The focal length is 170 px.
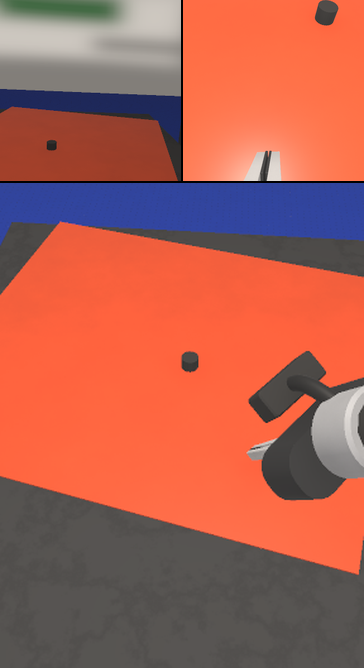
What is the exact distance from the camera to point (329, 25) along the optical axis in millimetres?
169

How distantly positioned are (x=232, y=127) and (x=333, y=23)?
0.138 metres

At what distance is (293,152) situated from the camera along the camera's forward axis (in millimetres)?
105

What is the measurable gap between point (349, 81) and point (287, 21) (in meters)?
0.083

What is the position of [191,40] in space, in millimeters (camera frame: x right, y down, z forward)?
(-67, -41, 150)

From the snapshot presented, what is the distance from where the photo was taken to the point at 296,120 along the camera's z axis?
0.381ft

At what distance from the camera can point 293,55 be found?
0.146 m

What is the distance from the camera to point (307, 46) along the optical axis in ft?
0.498

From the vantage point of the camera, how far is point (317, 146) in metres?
0.107

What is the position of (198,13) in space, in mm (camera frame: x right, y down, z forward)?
(-69, -72, 168)

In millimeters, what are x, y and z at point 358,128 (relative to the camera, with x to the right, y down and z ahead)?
(58, 26, 114)

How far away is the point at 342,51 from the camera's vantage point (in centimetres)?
15.1

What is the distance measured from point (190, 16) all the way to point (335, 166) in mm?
171

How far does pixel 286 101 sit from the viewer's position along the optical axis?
12.3cm

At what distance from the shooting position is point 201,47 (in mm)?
146
